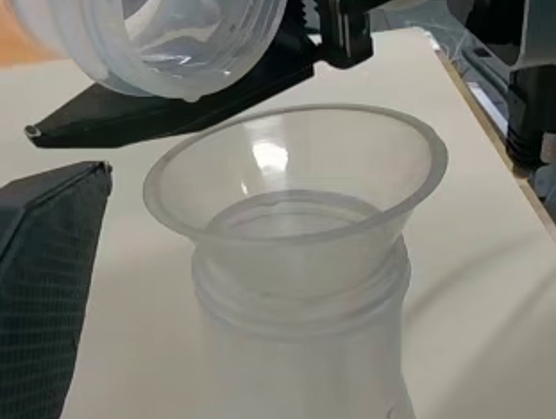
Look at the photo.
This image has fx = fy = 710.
**Question:** Tell me the distance from the viewpoint to the point at column 442, row 58.
Options: 56 cm | 123 cm | 83 cm | 182 cm
**Answer:** 56 cm

**Question:** Estimate the camera's range to the point at column 145, row 104.
Options: 31 cm | 65 cm | 137 cm | 15 cm
**Answer:** 15 cm

**Question:** How far away does the point at column 462, row 99 sit from the point where this was shot?
Options: 19 cm | 11 cm | 50 cm | 30 cm
**Answer:** 50 cm

**Question:** In this image, which is closer: the point at column 444, row 97 or the point at column 288, row 68?
Options: the point at column 288, row 68 | the point at column 444, row 97
**Answer:** the point at column 288, row 68

**Question:** Report the depth value at the point at column 510, row 271.
Options: 109 cm | 198 cm | 33 cm | 60 cm
**Answer:** 33 cm

